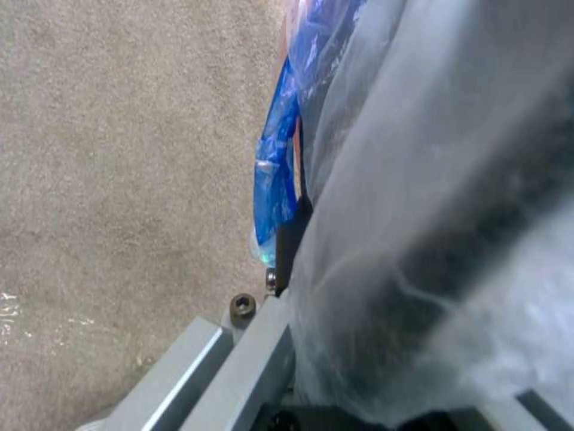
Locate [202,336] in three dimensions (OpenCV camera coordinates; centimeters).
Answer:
(-2.2, 2.5, 7.9)

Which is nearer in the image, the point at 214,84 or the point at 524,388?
the point at 524,388

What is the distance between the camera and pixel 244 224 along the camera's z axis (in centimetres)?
44.0

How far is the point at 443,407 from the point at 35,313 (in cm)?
40.4

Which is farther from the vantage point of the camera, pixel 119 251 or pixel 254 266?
pixel 254 266

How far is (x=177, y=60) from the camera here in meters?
0.357

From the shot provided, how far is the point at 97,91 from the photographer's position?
320 millimetres

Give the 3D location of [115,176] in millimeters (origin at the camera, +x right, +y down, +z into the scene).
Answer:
(-198, -34, 337)

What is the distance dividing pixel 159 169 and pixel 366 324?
35.0 cm

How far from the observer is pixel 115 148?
33.4 cm

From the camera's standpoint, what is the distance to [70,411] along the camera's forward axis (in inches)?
13.15

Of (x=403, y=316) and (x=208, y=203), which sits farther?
(x=208, y=203)

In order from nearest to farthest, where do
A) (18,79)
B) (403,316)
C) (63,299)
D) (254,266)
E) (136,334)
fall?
1. (403,316)
2. (18,79)
3. (63,299)
4. (136,334)
5. (254,266)

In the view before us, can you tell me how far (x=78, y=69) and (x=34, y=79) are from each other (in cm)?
3.9

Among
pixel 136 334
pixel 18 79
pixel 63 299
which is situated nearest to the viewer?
pixel 18 79

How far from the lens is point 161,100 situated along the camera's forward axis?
1.156 ft

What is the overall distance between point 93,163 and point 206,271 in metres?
0.174

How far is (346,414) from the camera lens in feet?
0.221

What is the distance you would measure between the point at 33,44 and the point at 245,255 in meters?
0.302

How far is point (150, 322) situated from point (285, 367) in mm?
365

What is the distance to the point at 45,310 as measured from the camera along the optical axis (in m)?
0.323

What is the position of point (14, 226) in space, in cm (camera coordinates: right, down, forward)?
(-27.8, 0.8, 29.8)

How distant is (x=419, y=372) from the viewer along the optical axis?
0.061 m
